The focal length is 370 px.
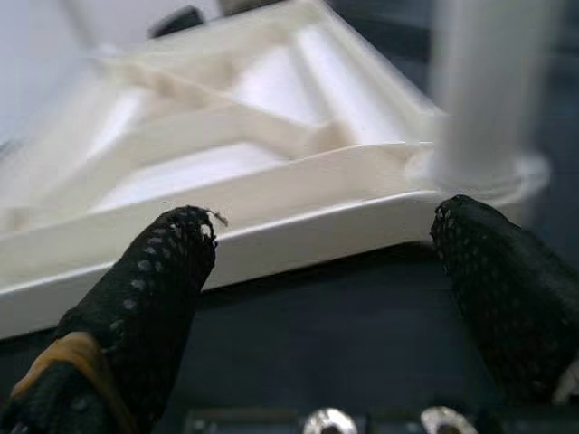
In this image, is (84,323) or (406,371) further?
(406,371)

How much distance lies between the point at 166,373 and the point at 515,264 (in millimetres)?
67

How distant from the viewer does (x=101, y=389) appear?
56 mm

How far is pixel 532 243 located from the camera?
0.07m

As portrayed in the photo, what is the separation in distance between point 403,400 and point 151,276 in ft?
0.39

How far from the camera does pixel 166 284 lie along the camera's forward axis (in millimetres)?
70

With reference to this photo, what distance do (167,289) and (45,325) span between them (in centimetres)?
14.3

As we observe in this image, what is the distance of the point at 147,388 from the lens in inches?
2.41

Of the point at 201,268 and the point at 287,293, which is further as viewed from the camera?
the point at 287,293

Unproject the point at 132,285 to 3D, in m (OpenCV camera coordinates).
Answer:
(-0.027, 0.013, 0.063)

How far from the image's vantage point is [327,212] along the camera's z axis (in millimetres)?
164

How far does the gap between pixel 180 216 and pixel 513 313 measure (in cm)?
7.2

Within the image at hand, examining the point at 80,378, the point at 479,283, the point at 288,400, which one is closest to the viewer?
the point at 80,378

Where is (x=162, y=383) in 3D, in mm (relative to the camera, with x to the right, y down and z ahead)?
(-23, 30, 65)

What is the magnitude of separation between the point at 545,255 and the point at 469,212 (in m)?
0.02

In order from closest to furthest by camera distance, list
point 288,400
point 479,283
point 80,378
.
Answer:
point 80,378 → point 479,283 → point 288,400

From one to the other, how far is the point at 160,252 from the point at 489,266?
66 mm

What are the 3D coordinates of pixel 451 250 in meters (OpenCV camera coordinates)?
(0.040, 0.009, 0.089)

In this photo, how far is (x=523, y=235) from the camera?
0.07 metres

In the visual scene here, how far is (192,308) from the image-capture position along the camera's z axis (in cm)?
8.1

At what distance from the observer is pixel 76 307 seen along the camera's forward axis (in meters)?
0.06

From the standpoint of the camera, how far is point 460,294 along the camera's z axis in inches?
3.33
